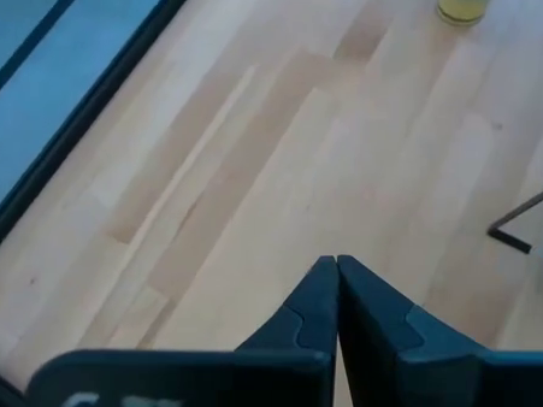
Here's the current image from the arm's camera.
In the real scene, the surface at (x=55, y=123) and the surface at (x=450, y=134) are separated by 163.1 cm, point to point.
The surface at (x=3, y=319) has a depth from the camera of 47.3 cm.
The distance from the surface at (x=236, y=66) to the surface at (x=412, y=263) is 34.7 cm.
